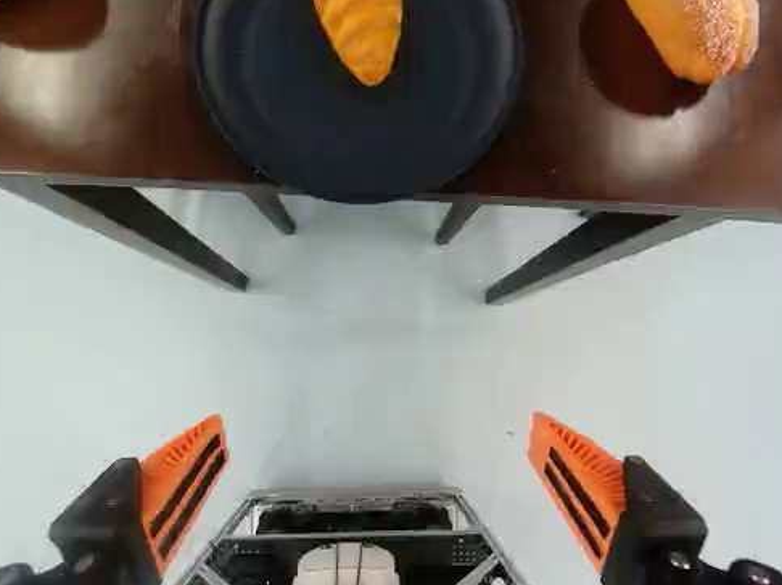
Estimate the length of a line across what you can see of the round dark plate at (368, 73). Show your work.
Actual size ≈ 24.6 cm
Opposite edges: (201, 73), (514, 73)
Size in the image = 514 − 201 = 313 px
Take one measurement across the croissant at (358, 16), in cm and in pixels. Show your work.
Actual size ≈ 6.2 cm
Opposite edges: (317, 16), (401, 16)
Size in the image = 401 − 317 = 84 px
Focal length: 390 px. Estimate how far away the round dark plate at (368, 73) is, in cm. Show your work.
Depth = focal length × actual size / size in the image = 390 × 24.6 / 313 = 30.7 cm
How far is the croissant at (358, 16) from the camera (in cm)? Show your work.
Depth = focal length × actual size / size in the image = 390 × 6.2 / 84 = 28.8 cm
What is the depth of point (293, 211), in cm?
101.9
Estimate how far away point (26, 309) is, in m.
0.991
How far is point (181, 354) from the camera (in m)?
1.004
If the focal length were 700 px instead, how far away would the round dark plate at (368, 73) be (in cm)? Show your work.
Depth = focal length × actual size / size in the image = 700 × 24.6 / 313 = 55.0 cm
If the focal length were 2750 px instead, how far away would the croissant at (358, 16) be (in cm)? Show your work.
Depth = focal length × actual size / size in the image = 2750 × 6.2 / 84 = 203.0 cm
